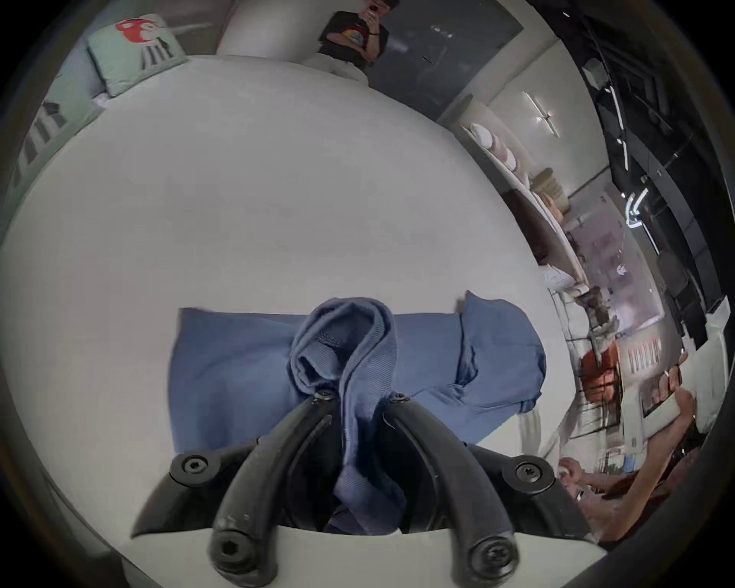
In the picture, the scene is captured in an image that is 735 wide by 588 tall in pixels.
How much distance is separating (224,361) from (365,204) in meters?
0.24

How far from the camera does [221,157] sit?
0.634 feet

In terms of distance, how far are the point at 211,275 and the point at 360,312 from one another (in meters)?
0.12

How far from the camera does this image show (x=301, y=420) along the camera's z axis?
2.74 inches

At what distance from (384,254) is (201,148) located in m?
0.28

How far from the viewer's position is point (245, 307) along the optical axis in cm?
14.8

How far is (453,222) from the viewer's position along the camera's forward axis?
1.224 ft

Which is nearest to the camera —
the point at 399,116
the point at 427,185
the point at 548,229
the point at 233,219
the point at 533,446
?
the point at 233,219

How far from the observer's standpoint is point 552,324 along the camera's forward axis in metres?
0.49

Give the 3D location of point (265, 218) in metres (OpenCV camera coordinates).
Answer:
(-0.101, -0.074, 0.191)

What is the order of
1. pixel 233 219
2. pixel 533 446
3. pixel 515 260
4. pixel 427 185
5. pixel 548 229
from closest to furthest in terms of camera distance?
1. pixel 233 219
2. pixel 533 446
3. pixel 427 185
4. pixel 515 260
5. pixel 548 229

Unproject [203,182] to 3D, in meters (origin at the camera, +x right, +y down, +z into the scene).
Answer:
(-0.178, -0.120, 0.170)

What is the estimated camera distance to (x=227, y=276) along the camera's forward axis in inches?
5.95

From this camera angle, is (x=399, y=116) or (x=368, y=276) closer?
(x=368, y=276)

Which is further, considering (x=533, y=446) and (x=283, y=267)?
(x=533, y=446)

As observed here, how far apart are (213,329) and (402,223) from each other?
25.7 cm

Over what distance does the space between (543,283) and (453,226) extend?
1.625 ft

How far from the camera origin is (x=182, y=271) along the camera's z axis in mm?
133

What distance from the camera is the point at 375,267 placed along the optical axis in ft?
0.75

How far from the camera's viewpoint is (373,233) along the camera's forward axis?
25.1 centimetres

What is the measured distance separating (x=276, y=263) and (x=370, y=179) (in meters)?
0.21

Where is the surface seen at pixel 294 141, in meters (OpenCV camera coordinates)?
(-0.113, -0.232, 0.267)

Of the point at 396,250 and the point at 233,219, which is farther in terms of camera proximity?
the point at 396,250
